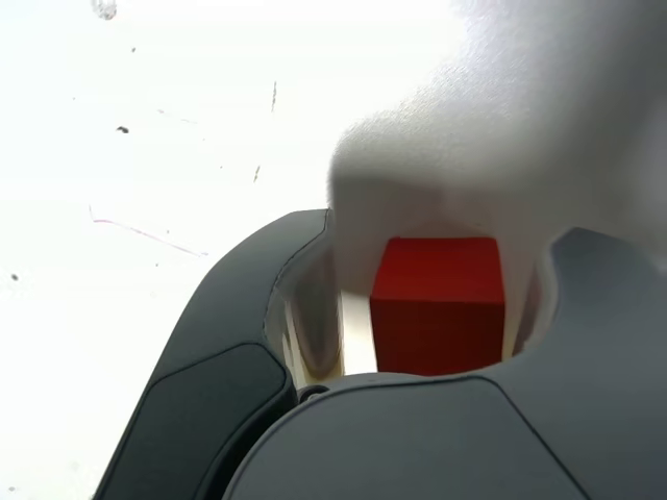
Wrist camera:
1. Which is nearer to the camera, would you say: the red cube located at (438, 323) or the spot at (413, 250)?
the red cube located at (438, 323)
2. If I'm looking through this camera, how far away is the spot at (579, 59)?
about 0.11 m
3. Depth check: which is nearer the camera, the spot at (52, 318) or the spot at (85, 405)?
the spot at (52, 318)
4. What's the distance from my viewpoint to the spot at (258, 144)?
about 0.15 m
